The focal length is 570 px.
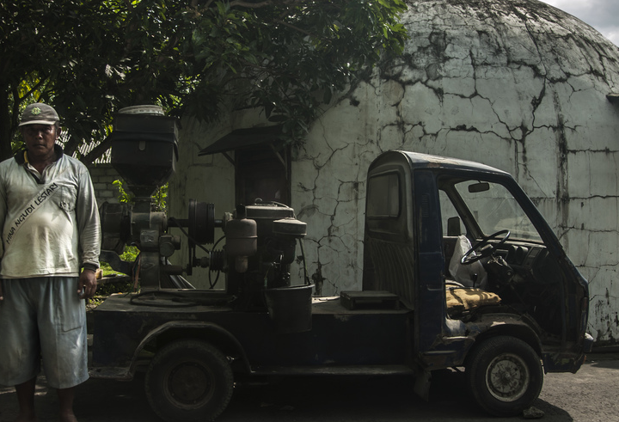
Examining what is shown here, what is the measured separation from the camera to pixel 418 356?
13.6ft

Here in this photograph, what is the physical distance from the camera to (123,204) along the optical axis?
440 cm

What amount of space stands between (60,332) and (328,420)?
198 cm

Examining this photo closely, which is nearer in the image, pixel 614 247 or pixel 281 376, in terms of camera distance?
pixel 281 376

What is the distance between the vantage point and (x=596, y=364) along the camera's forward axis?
6.24 metres

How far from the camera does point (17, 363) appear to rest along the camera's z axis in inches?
136

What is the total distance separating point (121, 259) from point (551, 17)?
22.1ft

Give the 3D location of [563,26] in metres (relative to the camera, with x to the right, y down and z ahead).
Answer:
(3.41, -2.48, 7.95)

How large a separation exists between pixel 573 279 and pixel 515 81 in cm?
338

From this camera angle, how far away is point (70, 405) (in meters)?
3.63

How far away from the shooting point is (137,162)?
13.5 ft

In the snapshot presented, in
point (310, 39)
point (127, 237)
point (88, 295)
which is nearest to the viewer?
point (88, 295)

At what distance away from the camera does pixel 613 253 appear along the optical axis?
717 cm

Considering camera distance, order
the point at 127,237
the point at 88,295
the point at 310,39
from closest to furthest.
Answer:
the point at 88,295
the point at 127,237
the point at 310,39

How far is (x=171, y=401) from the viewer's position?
3909mm

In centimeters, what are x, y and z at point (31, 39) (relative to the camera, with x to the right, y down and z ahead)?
(-303, -186, 618)

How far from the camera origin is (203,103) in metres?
6.91

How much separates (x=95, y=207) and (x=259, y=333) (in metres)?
1.43

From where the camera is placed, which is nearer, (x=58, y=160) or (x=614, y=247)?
(x=58, y=160)

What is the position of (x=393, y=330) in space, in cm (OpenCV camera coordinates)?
(62, 89, 426)

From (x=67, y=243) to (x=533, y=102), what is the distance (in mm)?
5753

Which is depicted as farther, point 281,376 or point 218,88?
point 218,88

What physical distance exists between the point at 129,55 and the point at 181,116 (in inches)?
49.6
